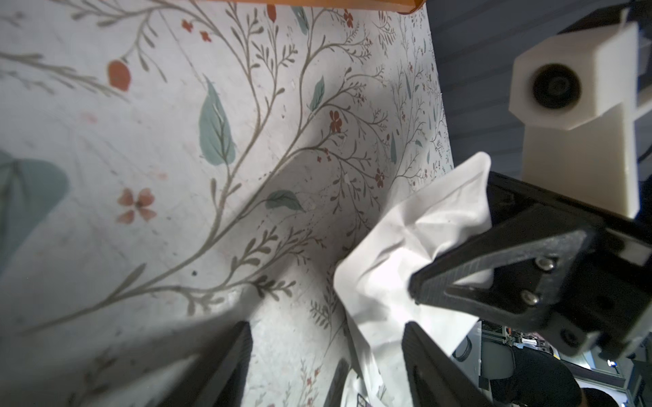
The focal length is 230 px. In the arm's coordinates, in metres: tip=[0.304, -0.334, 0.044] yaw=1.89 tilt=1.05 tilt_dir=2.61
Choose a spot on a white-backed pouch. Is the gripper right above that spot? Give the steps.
White-backed pouch: at (442, 215)
Going straight down, the gripper lands at: (278, 318)
Error right in the image ≈ 0.035 m
Error up in the image ≈ 0.045 m
Image right, in the arm's axes = (cos(yaw), sin(yaw)) = (cos(1.89), sin(1.89)) = (-0.314, 0.949)
Image up, in the arm's axes = (-sin(yaw), cos(yaw)) = (-0.949, -0.314)
Move = error right · image right + error up · image up = 0.035 · (-0.314, 0.949) + 0.045 · (-0.949, -0.314) = (-0.054, 0.019) m
Goal = tip + move = (0.304, -0.334) + (-0.054, 0.019) = (0.250, -0.315) m
Distance to move = √((-0.054)² + 0.019²) = 0.057 m
Lined up (within 0.02 m)? 0.057 ≥ 0.02, so no
